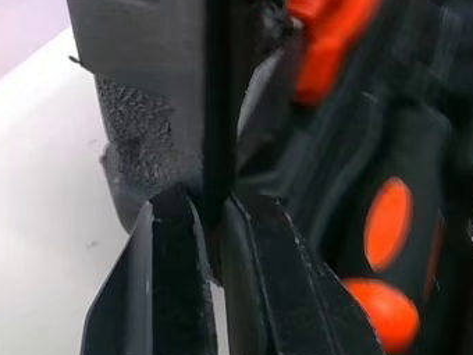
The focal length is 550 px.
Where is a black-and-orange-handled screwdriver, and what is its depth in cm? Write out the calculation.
Location: (387, 262)
Edge pixels: (355, 207), (441, 228)
Apparent span = √((441 - 355)² + (228 - 207)²) = 89 px
Actual span ≈ 2.4 cm
Depth = focal length · actual span / apparent span = 550 · 2.4 / 89 = 14.8 cm
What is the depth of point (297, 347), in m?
0.061
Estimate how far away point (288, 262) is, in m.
0.072
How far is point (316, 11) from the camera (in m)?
0.154
